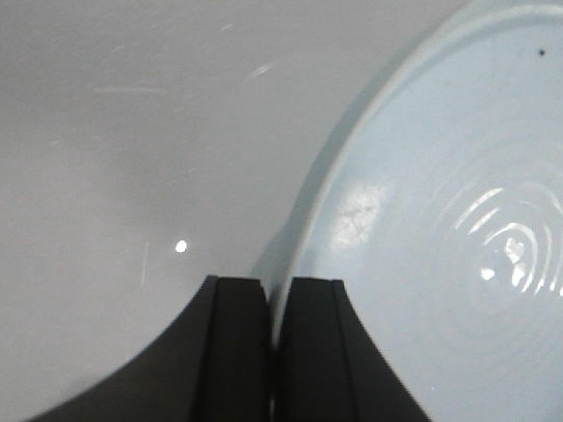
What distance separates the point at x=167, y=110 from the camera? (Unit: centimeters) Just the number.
20.5
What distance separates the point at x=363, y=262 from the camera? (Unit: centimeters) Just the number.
13.7
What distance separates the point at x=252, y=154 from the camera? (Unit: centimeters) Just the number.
21.7
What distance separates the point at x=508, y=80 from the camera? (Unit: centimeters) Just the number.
13.7
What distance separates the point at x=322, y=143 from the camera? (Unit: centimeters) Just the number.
22.5
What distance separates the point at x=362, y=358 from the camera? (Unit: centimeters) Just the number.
8.9
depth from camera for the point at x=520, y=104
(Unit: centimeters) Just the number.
14.1
